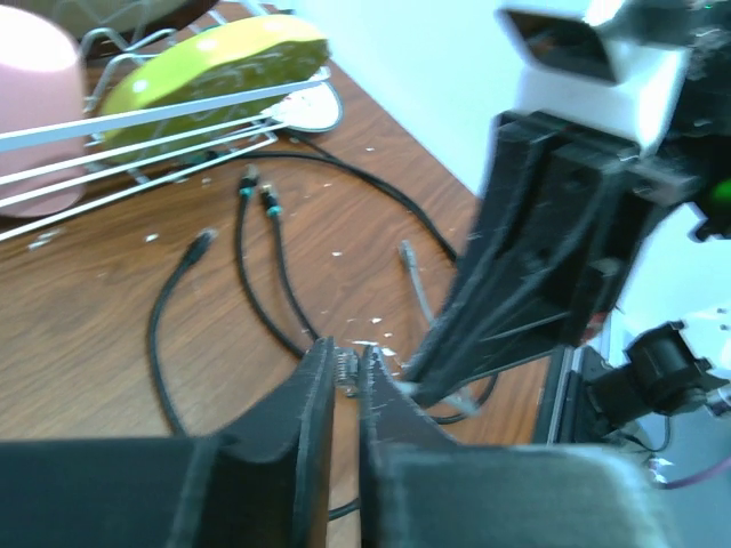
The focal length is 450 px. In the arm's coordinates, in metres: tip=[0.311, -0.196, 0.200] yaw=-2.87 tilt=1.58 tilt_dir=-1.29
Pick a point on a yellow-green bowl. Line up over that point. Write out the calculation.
Yellow-green bowl: pixel (217, 69)
Spot straight below the gripper: (200, 501)
Offset right in the image ≈ -0.081 m (measured parallel to the ground, though from here the point appears right of the landing spot)
Offset up in the image ≈ 0.198 m
Image right, in the arm's axes = (cos(yaw), sin(yaw)) = (cos(-2.87), sin(-2.87)) = (-0.963, -0.268)
Image up, in the arm's axes = (-sin(yaw), cos(yaw)) = (0.268, -0.963)
Move = offset right × image right + offset up × image up = -0.081 × (-0.963, -0.268) + 0.198 × (0.268, -0.963) = (0.131, -0.169) m
New position = tip + move = (0.311, -0.196) + (0.131, -0.169) = (0.442, -0.365) m
Distance to move = √(0.131² + (-0.169)²) = 0.214 m
Lined up before moving (within 0.02 m)? 0.214 ≥ 0.02, so no
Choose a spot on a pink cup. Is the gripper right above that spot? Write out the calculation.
Pink cup: pixel (40, 103)
Spot straight below the gripper: (200, 501)
Offset right in the image ≈ -0.159 m
Offset up in the image ≈ 0.157 m
Image right, in the arm's axes = (cos(yaw), sin(yaw)) = (cos(-2.87), sin(-2.87)) = (-0.963, -0.268)
Image up, in the arm's axes = (-sin(yaw), cos(yaw)) = (0.268, -0.963)
Move = offset right × image right + offset up × image up = -0.159 × (-0.963, -0.268) + 0.157 × (0.268, -0.963) = (0.195, -0.109) m
New position = tip + move = (0.311, -0.196) + (0.195, -0.109) = (0.506, -0.305) m
Distance to move = √(0.195² + (-0.109)²) = 0.223 m
Lined up (within 0.02 m)? 0.223 ≥ 0.02, so no
